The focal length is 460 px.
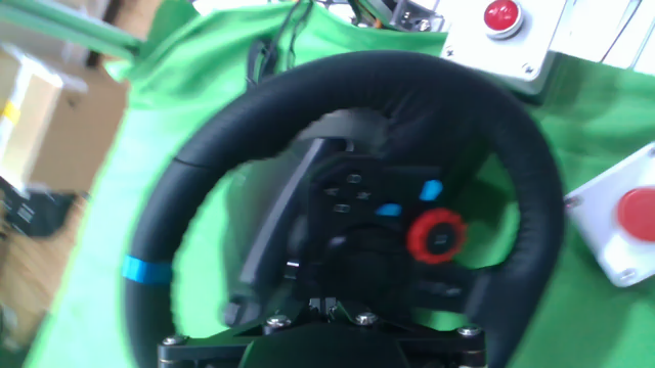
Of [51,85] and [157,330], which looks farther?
[51,85]

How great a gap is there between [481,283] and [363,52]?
17.6cm

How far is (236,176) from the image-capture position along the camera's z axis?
443mm

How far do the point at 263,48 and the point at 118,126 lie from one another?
1.396 metres

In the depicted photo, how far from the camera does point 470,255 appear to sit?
41.9cm

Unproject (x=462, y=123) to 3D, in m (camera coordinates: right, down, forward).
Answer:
(0.074, -0.032, 0.261)

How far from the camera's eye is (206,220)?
0.561 metres

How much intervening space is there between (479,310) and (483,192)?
13.4 centimetres

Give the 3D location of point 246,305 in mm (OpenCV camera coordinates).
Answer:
(-68, 101, 372)

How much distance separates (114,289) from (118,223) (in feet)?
0.291

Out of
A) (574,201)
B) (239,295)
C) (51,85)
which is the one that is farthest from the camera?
(51,85)

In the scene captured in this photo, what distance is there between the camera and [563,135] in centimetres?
38.5

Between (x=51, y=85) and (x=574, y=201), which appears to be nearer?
(x=574, y=201)

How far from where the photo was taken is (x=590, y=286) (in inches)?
14.68

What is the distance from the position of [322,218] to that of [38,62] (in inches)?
65.75

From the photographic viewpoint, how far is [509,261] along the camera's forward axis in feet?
1.028

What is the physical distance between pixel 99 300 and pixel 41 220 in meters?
1.586

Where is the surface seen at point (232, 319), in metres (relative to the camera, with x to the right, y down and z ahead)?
(-0.079, 0.114, 0.377)

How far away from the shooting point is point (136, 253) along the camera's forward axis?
0.235 m

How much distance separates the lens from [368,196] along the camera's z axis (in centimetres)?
27.5

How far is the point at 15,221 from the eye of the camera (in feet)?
6.596

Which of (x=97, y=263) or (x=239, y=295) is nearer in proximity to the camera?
(x=239, y=295)

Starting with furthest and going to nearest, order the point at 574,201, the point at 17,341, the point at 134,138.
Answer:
the point at 17,341
the point at 134,138
the point at 574,201
